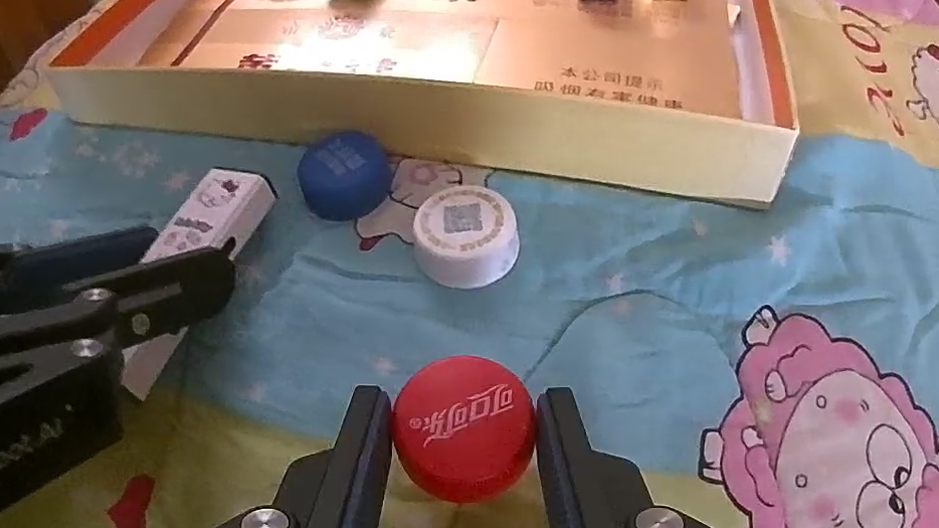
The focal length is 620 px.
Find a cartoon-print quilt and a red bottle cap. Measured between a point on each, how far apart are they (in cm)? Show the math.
Cartoon-print quilt: pixel (782, 260), depth ≈ 16.9 cm
Red bottle cap: pixel (465, 442), depth ≈ 11.6 cm
Difference across the image ≈ 10.0 cm
Depth difference = 16.9 - 11.6 = 5.3 cm
Total distance = √(difference across the image² + depth difference²) = √(10.0² + 5.3²) = 11.3 cm
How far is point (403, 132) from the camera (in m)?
0.201
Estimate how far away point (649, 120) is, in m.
0.170
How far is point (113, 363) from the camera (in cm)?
9.6
